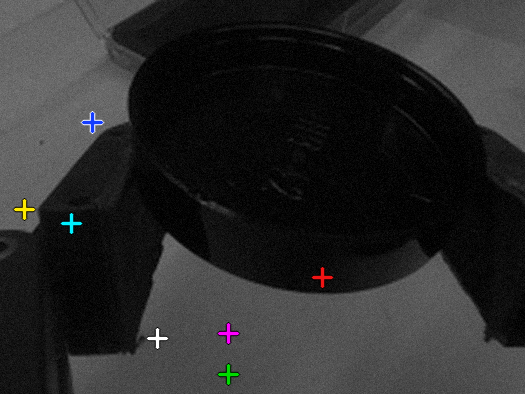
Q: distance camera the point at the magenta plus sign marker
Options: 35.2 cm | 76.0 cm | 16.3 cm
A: 16.3 cm
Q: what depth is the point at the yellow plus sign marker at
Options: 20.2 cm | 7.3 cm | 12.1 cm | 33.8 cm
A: 20.2 cm
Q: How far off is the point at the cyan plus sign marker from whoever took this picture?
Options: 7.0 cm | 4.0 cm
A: 7.0 cm
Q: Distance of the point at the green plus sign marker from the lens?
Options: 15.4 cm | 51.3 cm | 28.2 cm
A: 15.4 cm
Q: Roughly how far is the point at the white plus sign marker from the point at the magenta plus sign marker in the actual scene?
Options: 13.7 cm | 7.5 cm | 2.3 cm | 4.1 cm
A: 2.3 cm
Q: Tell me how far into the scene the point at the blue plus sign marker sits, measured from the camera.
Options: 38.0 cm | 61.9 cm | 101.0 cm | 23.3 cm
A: 23.3 cm
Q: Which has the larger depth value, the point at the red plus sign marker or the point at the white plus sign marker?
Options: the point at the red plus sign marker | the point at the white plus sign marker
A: the point at the white plus sign marker
